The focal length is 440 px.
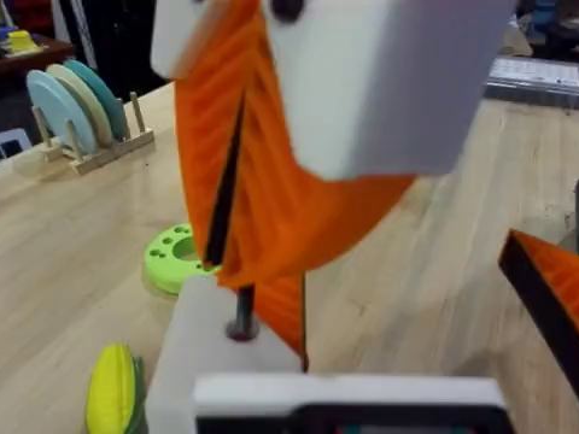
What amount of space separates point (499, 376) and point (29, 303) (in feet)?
1.295

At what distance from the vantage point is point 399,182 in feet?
0.321

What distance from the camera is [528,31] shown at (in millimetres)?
1700

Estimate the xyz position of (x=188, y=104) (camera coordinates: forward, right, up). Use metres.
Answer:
(0.145, -0.033, 0.037)

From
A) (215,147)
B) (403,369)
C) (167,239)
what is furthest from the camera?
(167,239)

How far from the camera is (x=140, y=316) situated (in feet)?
1.237

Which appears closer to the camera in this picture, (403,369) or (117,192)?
(403,369)

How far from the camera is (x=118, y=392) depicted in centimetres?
28.6

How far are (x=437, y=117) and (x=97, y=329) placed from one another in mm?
354

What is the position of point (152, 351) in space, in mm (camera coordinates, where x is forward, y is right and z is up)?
(348, -108, -106)

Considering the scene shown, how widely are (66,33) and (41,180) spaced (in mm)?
2531

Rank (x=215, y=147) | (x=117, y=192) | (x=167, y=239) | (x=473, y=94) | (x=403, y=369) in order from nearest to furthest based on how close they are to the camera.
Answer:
1. (x=473, y=94)
2. (x=215, y=147)
3. (x=403, y=369)
4. (x=167, y=239)
5. (x=117, y=192)

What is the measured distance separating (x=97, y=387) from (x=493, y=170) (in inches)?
20.26

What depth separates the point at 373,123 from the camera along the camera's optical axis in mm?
81

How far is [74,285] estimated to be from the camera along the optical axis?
410 millimetres

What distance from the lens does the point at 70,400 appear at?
31.4 cm

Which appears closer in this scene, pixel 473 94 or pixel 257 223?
pixel 473 94

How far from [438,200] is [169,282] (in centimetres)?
31.8

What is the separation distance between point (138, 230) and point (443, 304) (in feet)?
1.043

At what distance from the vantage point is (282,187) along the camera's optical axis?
0.108 m

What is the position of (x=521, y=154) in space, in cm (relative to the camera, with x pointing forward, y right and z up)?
(60.5, 32.4, 8.7)

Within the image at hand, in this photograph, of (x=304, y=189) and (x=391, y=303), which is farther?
(x=391, y=303)

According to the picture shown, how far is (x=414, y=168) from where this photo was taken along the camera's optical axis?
0.308 ft
